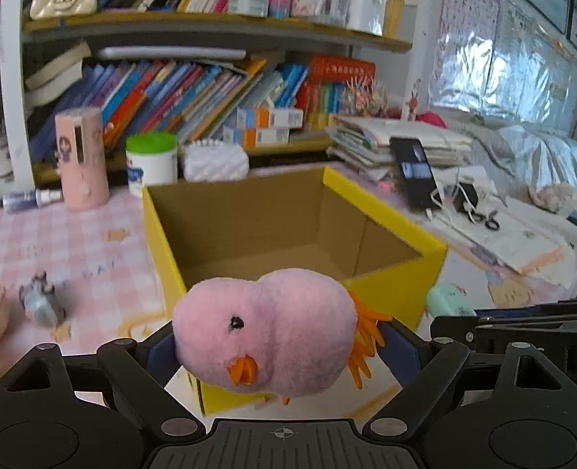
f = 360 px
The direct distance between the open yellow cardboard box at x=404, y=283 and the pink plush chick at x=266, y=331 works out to 8.6 inches.
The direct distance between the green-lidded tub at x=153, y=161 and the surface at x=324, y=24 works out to 18.8 inches.
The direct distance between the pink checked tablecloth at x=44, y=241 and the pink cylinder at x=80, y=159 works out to 5.6 inches.
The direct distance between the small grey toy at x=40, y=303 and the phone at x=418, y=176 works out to 25.7 inches.
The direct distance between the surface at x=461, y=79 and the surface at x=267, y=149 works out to 47.3 inches.
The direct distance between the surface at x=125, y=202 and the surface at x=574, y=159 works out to 116.5 inches.
